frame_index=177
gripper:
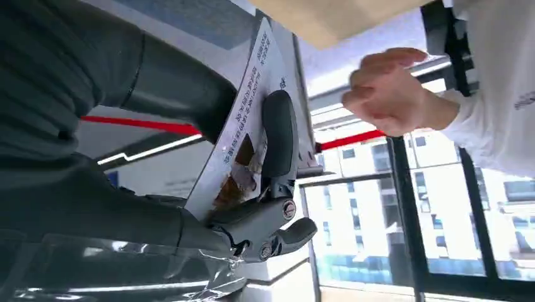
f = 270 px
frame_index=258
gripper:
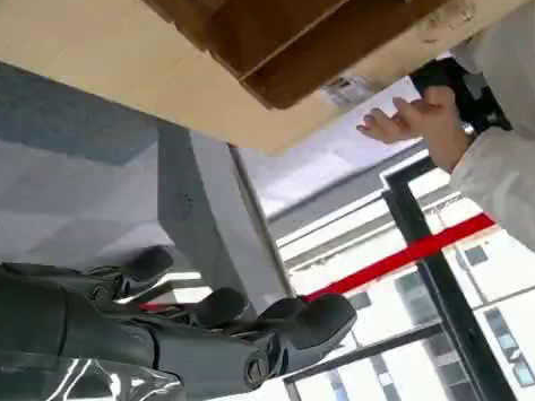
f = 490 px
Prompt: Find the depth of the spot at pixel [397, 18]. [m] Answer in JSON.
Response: {"result_m": 0.27}

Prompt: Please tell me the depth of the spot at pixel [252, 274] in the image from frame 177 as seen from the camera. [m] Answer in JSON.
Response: {"result_m": 3.20}

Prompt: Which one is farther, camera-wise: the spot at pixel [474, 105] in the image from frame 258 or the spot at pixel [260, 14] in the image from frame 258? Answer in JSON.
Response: {"result": "spot at pixel [474, 105] in the image from frame 258"}

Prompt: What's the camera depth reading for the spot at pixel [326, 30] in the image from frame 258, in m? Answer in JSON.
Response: {"result_m": 0.29}

